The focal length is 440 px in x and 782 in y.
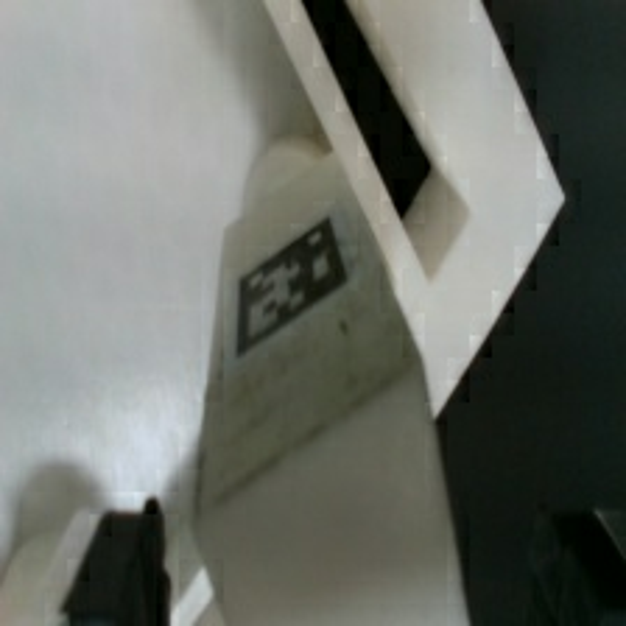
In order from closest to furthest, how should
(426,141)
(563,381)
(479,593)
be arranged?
(426,141), (563,381), (479,593)

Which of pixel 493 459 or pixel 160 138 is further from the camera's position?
pixel 493 459

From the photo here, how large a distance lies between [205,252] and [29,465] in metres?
0.07

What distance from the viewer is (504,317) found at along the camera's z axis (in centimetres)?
15.8

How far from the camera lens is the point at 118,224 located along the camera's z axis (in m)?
0.13

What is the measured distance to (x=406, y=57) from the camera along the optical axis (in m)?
0.10

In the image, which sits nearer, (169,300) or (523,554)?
(169,300)

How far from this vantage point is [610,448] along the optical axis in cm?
17.8

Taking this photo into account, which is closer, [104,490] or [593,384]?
[104,490]

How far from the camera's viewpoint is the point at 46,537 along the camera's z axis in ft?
0.49

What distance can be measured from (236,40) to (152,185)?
0.03 metres

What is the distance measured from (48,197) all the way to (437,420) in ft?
0.44

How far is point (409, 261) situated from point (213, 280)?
60mm

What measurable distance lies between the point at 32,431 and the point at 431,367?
0.12 meters

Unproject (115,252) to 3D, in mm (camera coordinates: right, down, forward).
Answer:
(-60, -9, 132)

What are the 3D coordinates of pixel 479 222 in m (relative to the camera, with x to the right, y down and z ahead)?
(0.043, -0.013, 0.118)

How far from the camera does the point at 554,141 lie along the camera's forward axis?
5.73 inches

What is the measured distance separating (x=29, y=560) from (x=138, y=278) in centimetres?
6.8

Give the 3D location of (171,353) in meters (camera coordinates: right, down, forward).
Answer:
(-0.046, 0.008, 0.141)

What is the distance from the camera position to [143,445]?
147 millimetres

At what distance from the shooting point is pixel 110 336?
0.14m

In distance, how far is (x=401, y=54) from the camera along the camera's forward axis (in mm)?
104

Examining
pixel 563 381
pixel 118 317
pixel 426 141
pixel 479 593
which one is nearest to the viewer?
pixel 426 141
